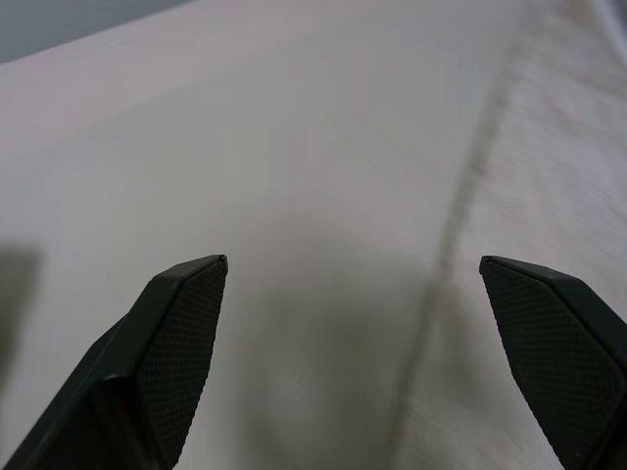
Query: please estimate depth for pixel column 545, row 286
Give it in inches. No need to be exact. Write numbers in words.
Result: three inches
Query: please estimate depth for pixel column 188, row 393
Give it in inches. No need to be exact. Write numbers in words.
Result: three inches
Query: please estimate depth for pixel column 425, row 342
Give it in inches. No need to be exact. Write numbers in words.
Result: six inches
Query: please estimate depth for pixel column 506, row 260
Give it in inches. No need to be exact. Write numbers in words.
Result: four inches
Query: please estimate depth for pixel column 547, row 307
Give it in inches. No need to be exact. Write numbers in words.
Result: three inches
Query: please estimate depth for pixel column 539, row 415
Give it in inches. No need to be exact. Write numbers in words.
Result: three inches
